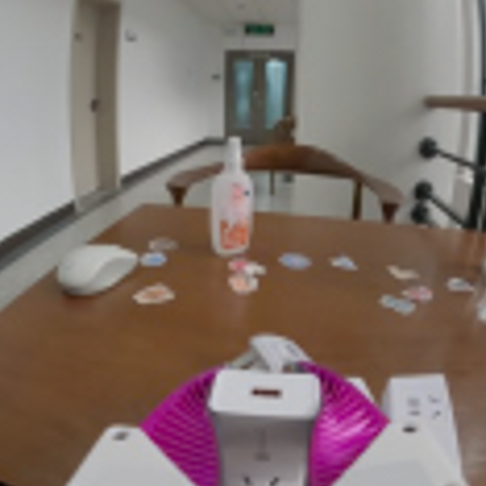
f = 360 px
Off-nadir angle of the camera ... 68 degrees
